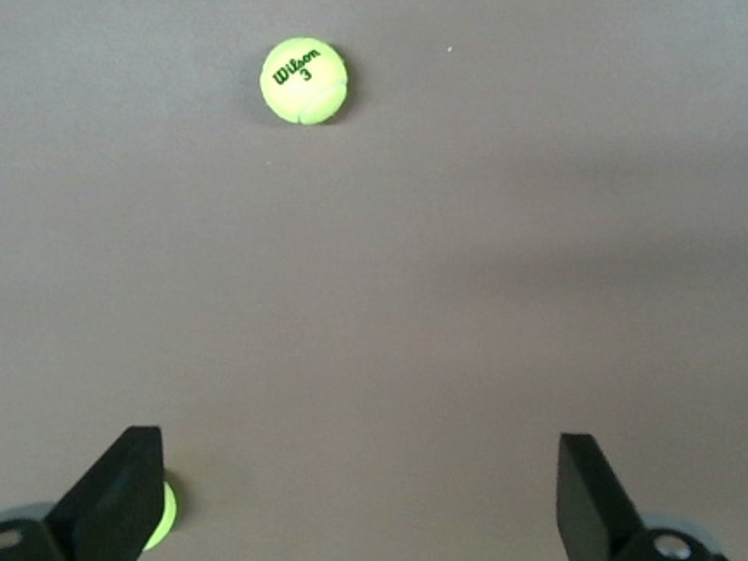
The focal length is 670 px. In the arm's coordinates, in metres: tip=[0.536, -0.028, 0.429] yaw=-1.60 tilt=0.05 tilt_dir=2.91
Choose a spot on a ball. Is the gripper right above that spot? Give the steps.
Ball: pixel (303, 80)
Spot straight below the gripper: (397, 219)
Offset right in the picture ≈ -0.067 m
Offset up in the picture ≈ 0.118 m
Picture right, in the arm's axes = (cos(yaw), sin(yaw)) = (cos(-1.60), sin(-1.60)) = (-0.029, -1.000)
Picture up, in the arm's axes = (-sin(yaw), cos(yaw)) = (1.000, -0.029)
Move = offset right · picture right + offset up · picture up = -0.067 · (-0.029, -1.000) + 0.118 · (1.000, -0.029) = (0.120, 0.064) m
Target = tip + move = (0.536, -0.028) + (0.120, 0.064) = (0.656, 0.036) m
Distance to move = √(0.120² + 0.064²) = 0.136 m
Lined up (within 0.02 m)? 0.136 ≥ 0.02, so no
